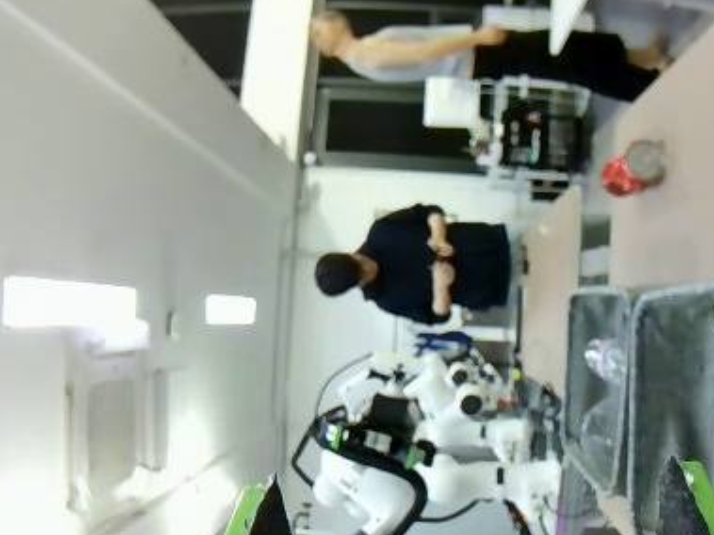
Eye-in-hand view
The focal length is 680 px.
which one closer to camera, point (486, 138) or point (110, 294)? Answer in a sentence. Depth-wise, of point (486, 138) and point (110, 294), the nearer is point (110, 294).
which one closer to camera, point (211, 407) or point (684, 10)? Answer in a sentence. Depth-wise, of point (211, 407) and point (684, 10), the nearer is point (684, 10).
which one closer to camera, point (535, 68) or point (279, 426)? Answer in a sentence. Depth-wise, of point (535, 68) and point (279, 426), the nearer is point (535, 68).
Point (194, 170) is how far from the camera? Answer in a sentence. From the lens, point (194, 170) is about 13.3 ft away.
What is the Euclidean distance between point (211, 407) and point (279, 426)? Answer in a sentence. Taking depth into account, point (211, 407) and point (279, 426) are 5.9 ft apart.
